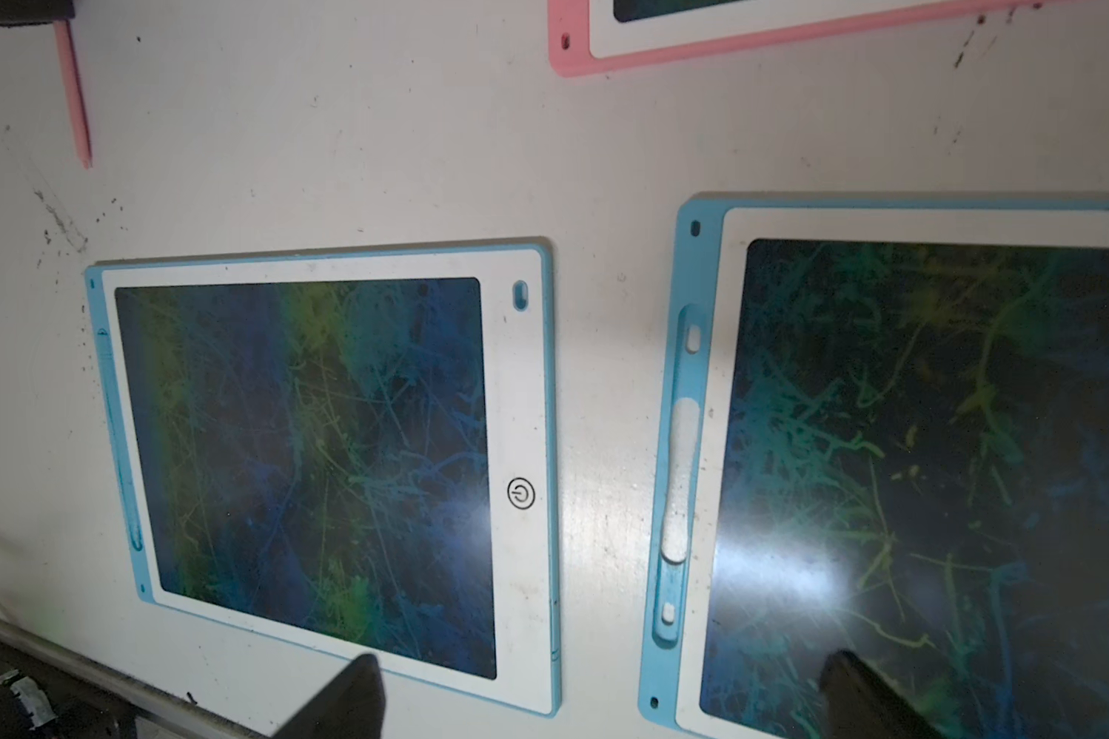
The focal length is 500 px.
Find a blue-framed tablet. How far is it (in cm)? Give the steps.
Pixel: (331, 394)
Endpoints: (317, 253), (326, 651)
Span in the image = √((326 - 317)² + (651 - 253)²) = 398 px
True span ≈ 19.0 cm
Distance = focal length · true span / span in the image = 500 · 19.0 / 398 = 23.9 cm
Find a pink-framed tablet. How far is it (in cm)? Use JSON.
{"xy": [627, 18], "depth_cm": 16.7}
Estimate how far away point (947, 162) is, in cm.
14.8
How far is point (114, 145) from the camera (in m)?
0.257
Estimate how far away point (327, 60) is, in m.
0.211
